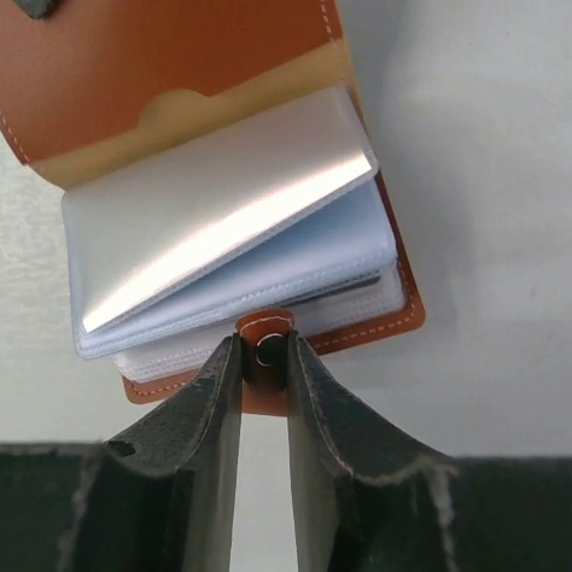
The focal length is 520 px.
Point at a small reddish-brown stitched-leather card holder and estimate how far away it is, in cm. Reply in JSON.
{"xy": [173, 105], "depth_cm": 15.1}
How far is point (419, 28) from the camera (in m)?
0.17
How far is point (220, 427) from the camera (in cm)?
8.6
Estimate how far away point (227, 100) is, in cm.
15.0
